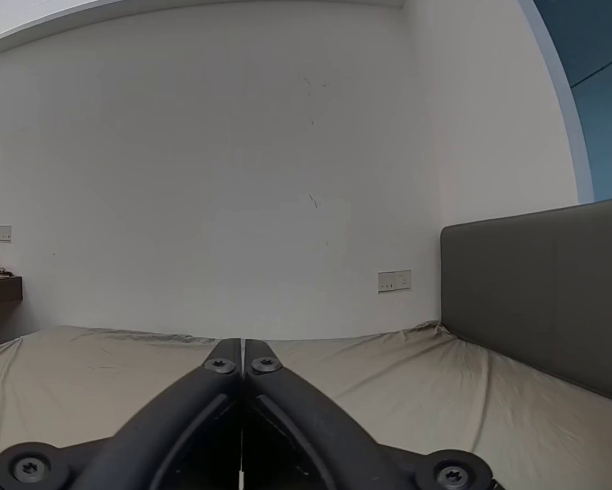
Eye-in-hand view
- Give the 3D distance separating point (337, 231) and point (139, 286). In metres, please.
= 0.99
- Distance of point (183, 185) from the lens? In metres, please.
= 1.38
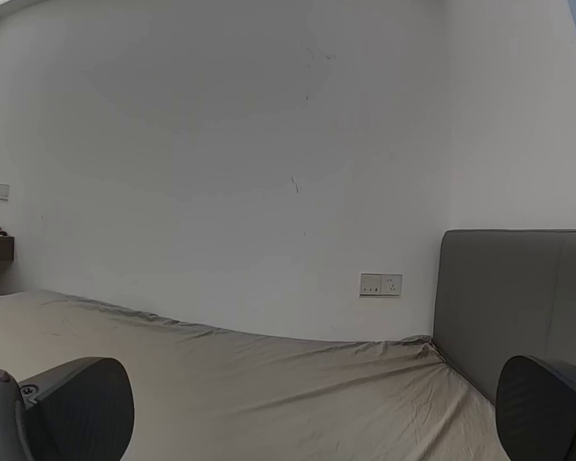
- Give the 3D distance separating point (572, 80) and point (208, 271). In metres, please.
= 1.45
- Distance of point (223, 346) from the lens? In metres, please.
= 1.18
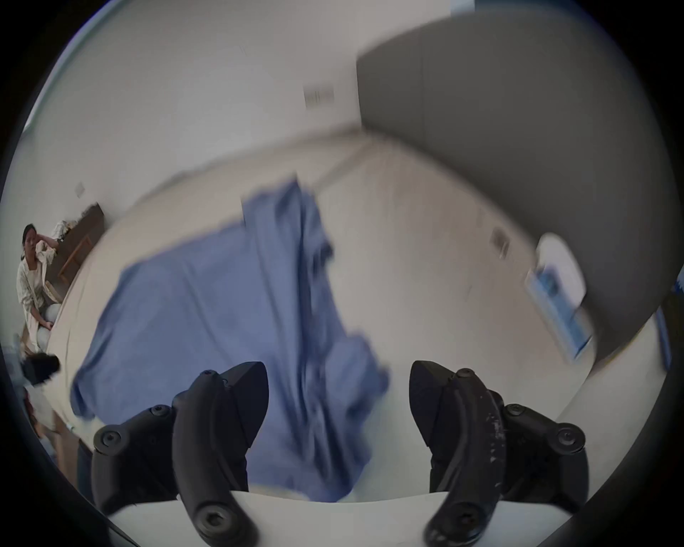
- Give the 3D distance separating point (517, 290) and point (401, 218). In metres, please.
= 0.25
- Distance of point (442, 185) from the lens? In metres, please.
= 0.48
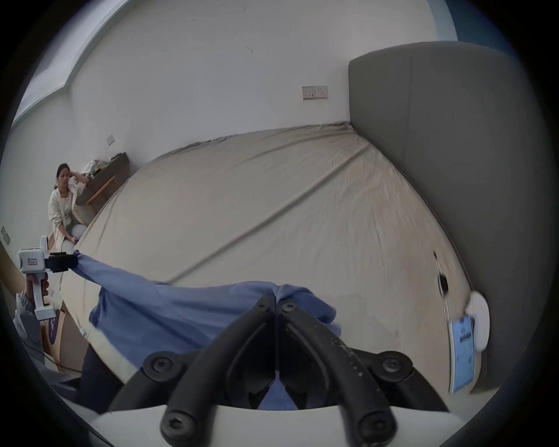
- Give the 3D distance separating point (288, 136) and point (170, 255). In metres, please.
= 0.91
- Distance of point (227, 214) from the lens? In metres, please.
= 0.48
